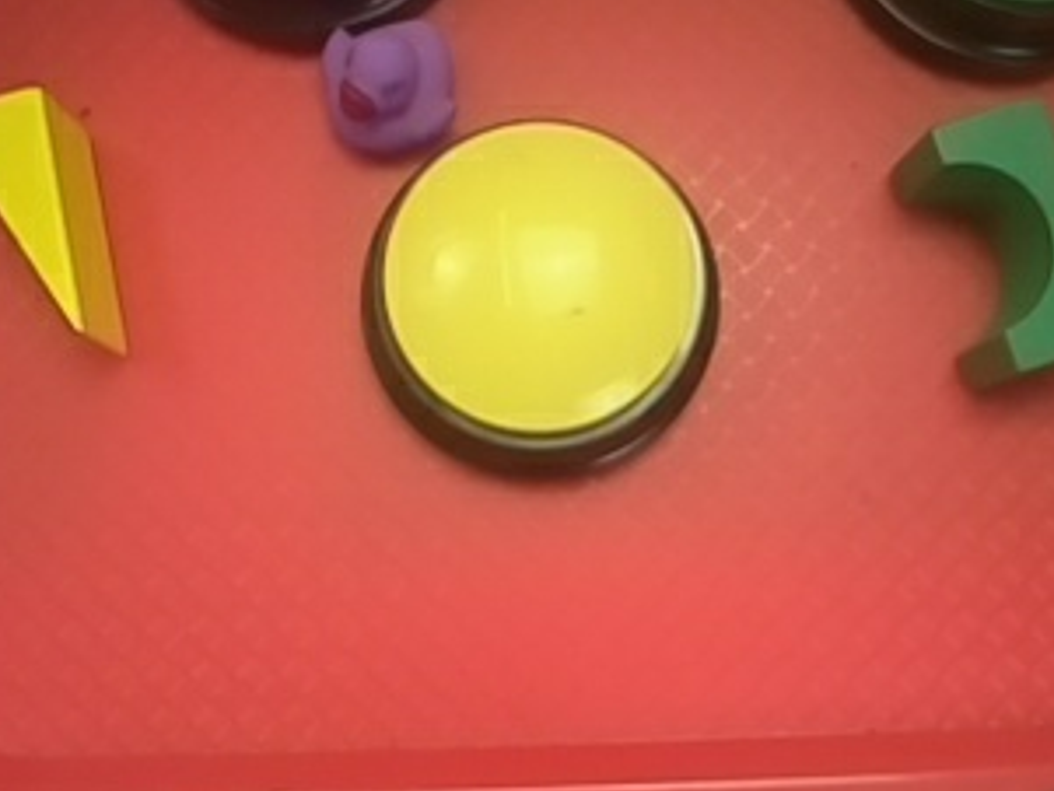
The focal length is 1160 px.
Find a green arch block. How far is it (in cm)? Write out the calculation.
Location: (1017, 243)
Edge pixels: (962, 119), (1053, 365)
Size in the image = √((1053 - 962)² + (365 - 119)²) = 262 px
Real size ≈ 6.2 cm
Depth = focal length × real size / size in the image = 1160 × 6.2 / 262 = 27.5 cm
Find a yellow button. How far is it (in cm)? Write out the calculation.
Location: (544, 285)
Edge pixels: (541, 120), (541, 474)
Size in the image = 474 - 120 = 354 px
Real size ≈ 8.1 cm
Depth = focal length × real size / size in the image = 1160 × 8.1 / 354 = 26.5 cm
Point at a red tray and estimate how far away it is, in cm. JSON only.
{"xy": [558, 659], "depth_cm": 28.8}
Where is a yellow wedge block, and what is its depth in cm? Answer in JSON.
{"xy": [47, 211], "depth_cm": 26.1}
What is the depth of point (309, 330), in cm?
29.0
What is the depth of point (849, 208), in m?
0.294
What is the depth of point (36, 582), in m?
0.287
